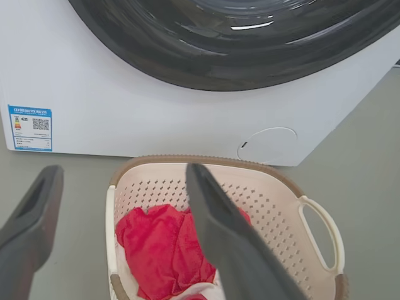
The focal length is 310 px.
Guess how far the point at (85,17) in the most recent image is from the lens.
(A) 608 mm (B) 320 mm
B

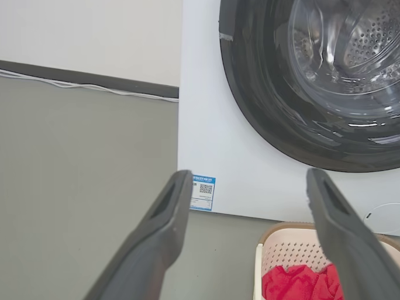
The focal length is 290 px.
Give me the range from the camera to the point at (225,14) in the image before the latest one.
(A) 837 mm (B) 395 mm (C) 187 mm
B

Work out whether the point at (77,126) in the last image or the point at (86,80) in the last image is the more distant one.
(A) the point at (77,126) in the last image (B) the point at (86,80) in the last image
B

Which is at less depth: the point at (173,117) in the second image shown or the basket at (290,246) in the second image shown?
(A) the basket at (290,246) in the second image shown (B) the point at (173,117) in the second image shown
A

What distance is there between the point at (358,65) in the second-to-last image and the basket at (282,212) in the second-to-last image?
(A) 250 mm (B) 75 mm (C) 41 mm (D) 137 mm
A

